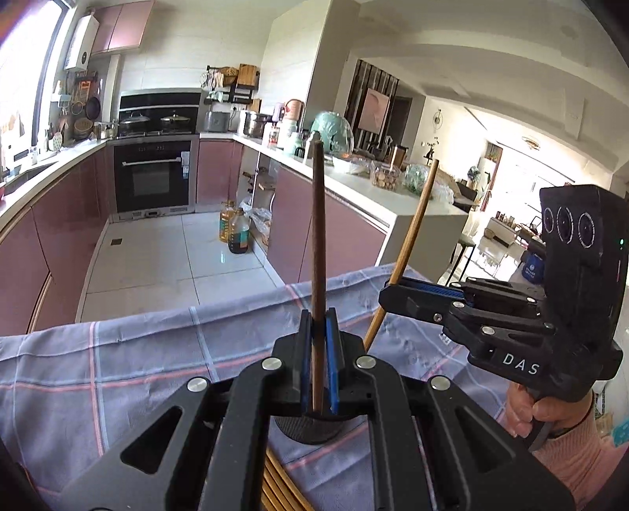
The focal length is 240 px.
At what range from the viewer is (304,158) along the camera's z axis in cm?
128.0

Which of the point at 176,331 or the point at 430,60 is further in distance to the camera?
the point at 430,60

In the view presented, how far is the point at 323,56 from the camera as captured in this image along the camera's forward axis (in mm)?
1340

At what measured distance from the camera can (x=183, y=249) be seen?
5.497ft

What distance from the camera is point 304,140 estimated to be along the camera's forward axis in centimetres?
134.6

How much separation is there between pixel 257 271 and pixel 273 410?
166.3cm

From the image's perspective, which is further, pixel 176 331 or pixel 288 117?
pixel 288 117

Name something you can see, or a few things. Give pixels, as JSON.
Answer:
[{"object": "mesh cup", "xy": [309, 431]}, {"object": "dark chopstick", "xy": [317, 236]}, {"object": "checked grey cloth", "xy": [118, 366]}]

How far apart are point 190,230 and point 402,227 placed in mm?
1821

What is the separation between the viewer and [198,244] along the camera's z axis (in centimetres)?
177.6

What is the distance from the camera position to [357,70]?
275.0cm

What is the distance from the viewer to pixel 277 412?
0.224ft

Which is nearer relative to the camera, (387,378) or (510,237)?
(387,378)

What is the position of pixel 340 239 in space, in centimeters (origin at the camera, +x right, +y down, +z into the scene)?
(8.9, -5.5, 89.8)

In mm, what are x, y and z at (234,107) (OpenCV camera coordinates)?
(-927, -1645, 2248)

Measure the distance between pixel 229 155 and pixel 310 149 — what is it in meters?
1.177

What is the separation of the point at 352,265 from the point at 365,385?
79.7 centimetres

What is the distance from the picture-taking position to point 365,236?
788mm
